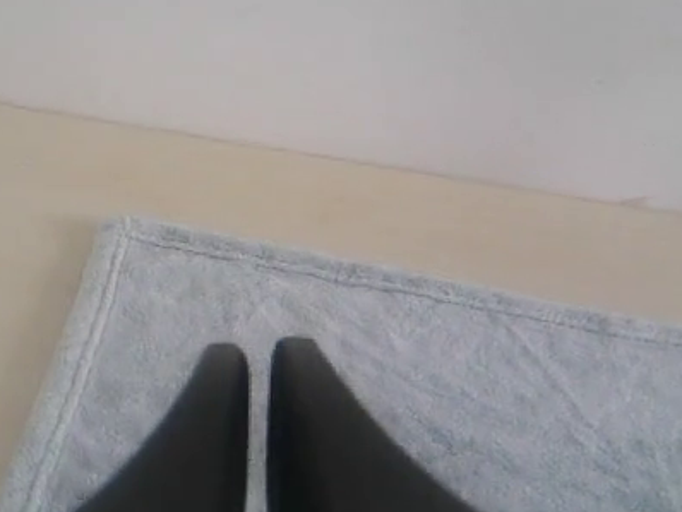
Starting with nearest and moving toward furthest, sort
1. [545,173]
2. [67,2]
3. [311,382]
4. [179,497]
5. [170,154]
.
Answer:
[179,497] < [311,382] < [67,2] < [170,154] < [545,173]

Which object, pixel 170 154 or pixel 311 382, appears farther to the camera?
pixel 170 154

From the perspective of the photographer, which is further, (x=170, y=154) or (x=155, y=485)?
(x=170, y=154)

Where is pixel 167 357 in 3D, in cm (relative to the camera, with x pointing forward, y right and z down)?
(49.9, -10.4, 6.0)

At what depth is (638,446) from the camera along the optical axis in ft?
1.77

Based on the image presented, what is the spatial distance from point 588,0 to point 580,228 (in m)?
0.18

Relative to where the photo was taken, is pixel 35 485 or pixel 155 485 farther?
pixel 35 485

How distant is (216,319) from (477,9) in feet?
0.97

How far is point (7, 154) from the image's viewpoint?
60.7cm

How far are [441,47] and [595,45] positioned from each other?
113 millimetres

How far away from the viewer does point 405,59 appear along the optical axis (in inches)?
25.36

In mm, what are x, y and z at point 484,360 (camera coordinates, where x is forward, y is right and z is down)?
(561, 91, 67)

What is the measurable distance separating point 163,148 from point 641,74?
0.37 meters

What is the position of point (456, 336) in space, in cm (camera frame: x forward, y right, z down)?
(57.2, 7.6, 5.3)

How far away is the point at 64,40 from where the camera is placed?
61.8 cm

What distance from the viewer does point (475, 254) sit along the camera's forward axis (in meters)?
0.65

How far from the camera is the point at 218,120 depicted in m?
0.68

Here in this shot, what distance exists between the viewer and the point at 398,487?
8.0 cm

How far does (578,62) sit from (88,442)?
45.0 cm

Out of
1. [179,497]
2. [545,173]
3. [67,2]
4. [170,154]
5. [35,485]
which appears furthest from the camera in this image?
[545,173]

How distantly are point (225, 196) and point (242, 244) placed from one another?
0.191 feet

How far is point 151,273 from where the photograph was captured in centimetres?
54.9

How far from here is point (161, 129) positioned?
67.8 centimetres
